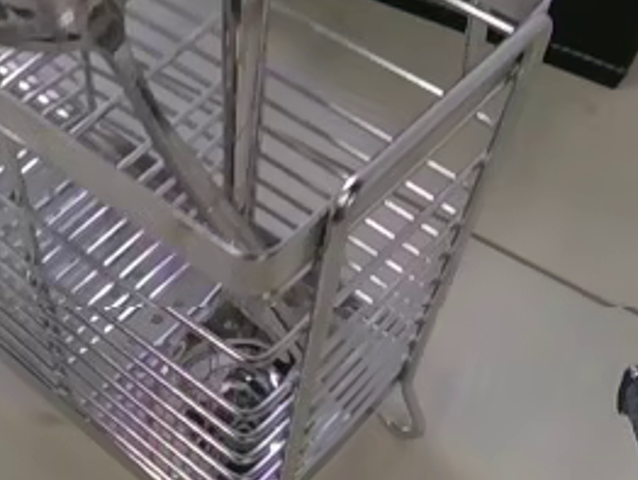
Along the viewing direction, how far away is the spot at (244, 159)? Roughly is fine.
Answer: About 23 cm
Which of the spot at (234, 271) and the spot at (234, 451) is at the front, depth-wise?
Answer: The spot at (234, 271)
What's the distance to the spot at (619, 300) from the camera position? Roughly is fine.
Answer: About 32 cm
Give me the depth of the spot at (595, 269). Roughly is fine.
Answer: About 32 cm
Depth reading at the spot at (368, 466)? Roughly is fine.
Answer: About 27 cm
What's the 3D distance the spot at (619, 300) to the spot at (234, 271)? Roughly is fine.
Answer: About 21 cm
What depth would a depth sensor at the camera report for the spot at (454, 391)? Roughly is fine.
Answer: About 29 cm
how far away is the spot at (454, 391) from the spot at (244, 159)
Roughly is fine.
Answer: About 11 cm
